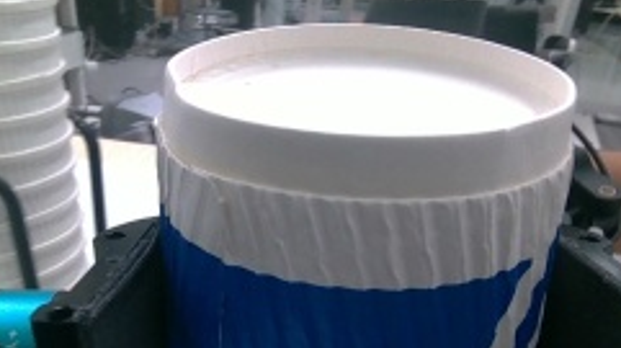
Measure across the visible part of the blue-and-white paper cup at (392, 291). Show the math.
Physical size ≈ 5.4 cm
Edges: (171, 291), (544, 291)
Size in the image = 544 − 171 = 373 px
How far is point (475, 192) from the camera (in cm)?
6.5
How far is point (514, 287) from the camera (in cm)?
7.3
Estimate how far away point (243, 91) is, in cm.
7.5
